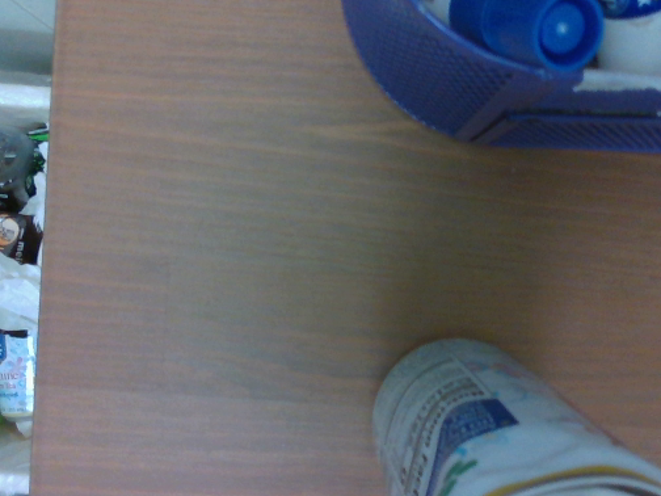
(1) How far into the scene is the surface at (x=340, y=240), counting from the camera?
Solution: 28.1 centimetres
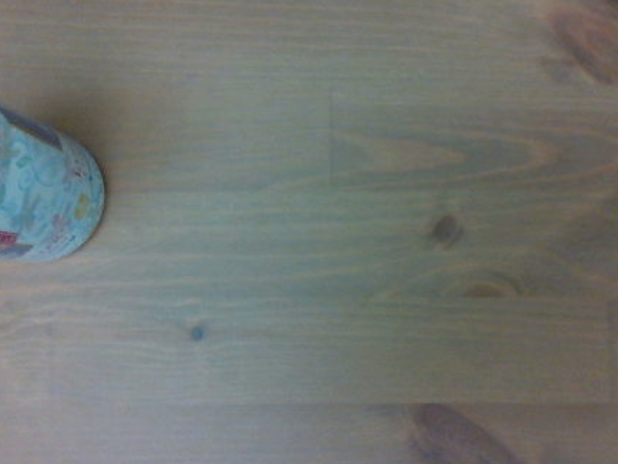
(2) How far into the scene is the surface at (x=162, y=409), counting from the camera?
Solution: 37.0 centimetres
